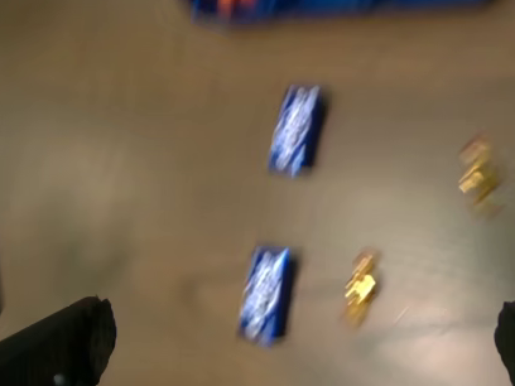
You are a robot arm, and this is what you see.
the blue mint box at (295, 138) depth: 14.3 in
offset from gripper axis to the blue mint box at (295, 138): 0.7 in left, 2.8 in down
